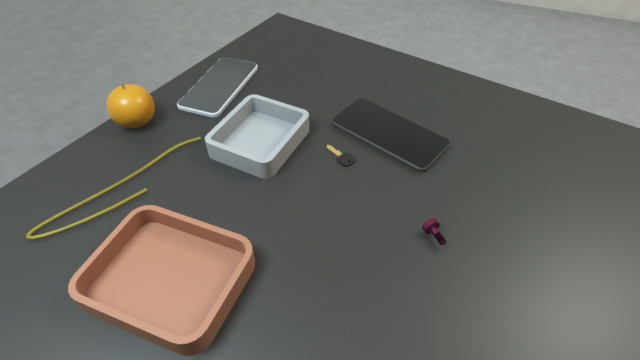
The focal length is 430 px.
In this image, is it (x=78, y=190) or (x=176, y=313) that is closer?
(x=176, y=313)

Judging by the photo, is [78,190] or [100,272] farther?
[78,190]

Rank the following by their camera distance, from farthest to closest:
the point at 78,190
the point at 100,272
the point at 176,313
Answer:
the point at 78,190 > the point at 100,272 > the point at 176,313

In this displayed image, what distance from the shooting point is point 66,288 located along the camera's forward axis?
1.462 ft

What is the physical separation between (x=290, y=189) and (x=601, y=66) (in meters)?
2.290

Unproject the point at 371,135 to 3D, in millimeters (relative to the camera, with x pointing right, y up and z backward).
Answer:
(71, 62, -598)

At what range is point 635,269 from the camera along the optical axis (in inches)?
18.12

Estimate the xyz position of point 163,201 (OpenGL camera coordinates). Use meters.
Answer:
(-0.191, -0.026, -0.527)

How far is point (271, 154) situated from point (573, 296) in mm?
366

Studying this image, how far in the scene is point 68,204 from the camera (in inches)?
20.61

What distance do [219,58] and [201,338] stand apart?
19.49 inches

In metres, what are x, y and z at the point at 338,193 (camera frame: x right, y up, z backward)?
(0.023, -0.016, -0.535)

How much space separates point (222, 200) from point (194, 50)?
1.996 meters

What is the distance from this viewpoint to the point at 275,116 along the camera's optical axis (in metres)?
0.631

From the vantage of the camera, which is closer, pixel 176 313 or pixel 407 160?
pixel 176 313

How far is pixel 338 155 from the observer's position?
57.8 cm

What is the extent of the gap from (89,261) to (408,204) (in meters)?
0.354

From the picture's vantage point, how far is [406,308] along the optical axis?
0.430 metres

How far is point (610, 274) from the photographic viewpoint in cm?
45.6

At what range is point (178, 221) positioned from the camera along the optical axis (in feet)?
1.569

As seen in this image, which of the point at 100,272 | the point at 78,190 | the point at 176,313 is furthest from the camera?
the point at 78,190

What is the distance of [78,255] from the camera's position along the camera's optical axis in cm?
47.4

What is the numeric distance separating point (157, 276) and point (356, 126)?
323 millimetres
